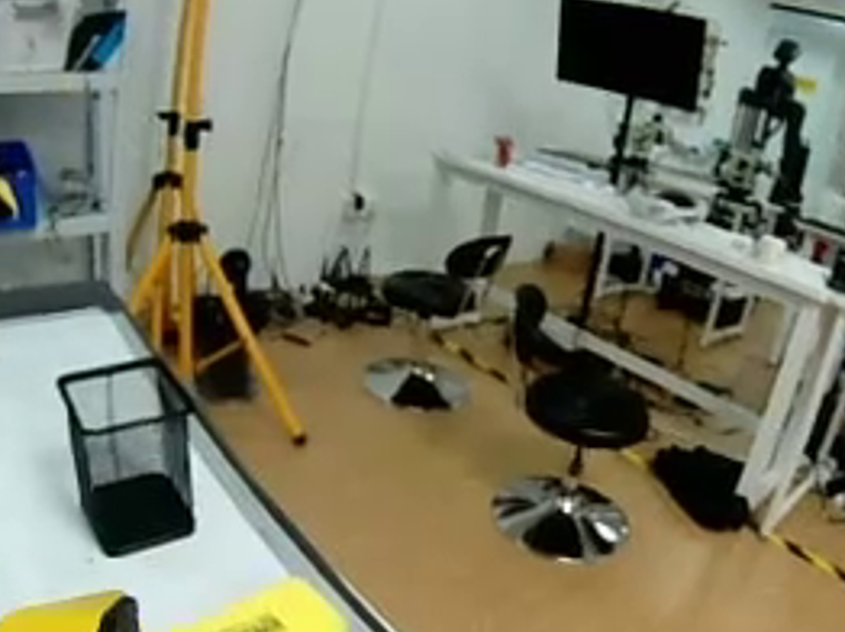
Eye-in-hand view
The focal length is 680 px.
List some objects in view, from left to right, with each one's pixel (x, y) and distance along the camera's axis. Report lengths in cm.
black mesh pen holder: [127, 420], 41.0 cm
black stool: [453, 291], 210.8 cm
black stool: [575, 398], 169.9 cm

